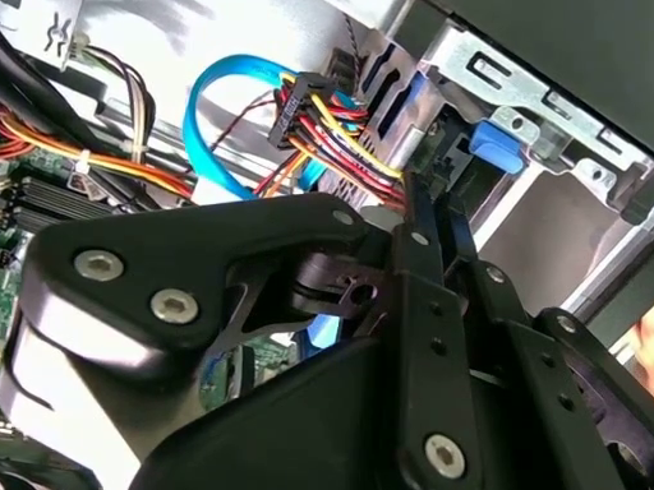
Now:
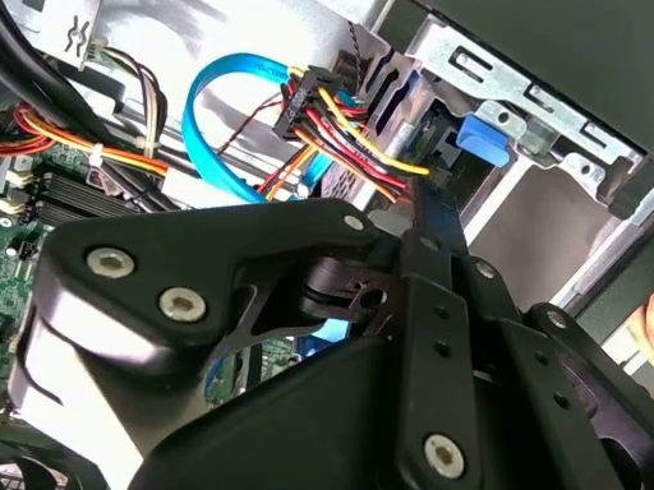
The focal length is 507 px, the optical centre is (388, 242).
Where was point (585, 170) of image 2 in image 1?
[596, 175]
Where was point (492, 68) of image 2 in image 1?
[511, 74]
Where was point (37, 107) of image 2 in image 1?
[17, 111]
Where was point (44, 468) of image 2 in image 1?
[27, 483]
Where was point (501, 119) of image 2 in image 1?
[514, 125]
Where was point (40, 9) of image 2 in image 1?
[17, 6]
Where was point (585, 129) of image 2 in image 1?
[601, 135]
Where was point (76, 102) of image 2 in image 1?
[59, 106]
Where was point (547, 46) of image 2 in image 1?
[568, 52]
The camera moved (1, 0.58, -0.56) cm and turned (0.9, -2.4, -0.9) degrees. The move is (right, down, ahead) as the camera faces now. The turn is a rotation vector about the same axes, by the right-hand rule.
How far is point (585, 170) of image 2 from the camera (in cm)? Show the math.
Same point in image 1: (596, 175)
Lens distortion: small
Corrected for the turn = (596, 175) rotated by (-0.9, 2.4, 0.9) degrees = (622, 185)
Disparity in x = 622 - 585 = 37 px
Pixels from centre = 622 - 388 = 234 px
Depth = (focal length * move right - pixels from centre * move ahead) / disparity = (507 * 1 - 234 * (-0.56)) / 37 = (507 - (-131.04)) / 37 = 638.04 / 37 = 17.2 cm
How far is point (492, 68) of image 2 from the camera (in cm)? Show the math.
Same point in image 1: (511, 74)
Lens distortion: small
Corrected for the turn = (511, 74) rotated by (-0.9, 2.4, 0.9) degrees = (536, 83)
Disparity in x = 536 - 492 = 44 px
Pixels from centre = 536 - 388 = 148 px
Depth = (focal length * move right - pixels from centre * move ahead) / disparity = (507 * 1 - 148 * (-0.56)) / 44 = (507 - (-82.88)) / 44 = 589.88 / 44 = 13.4 cm
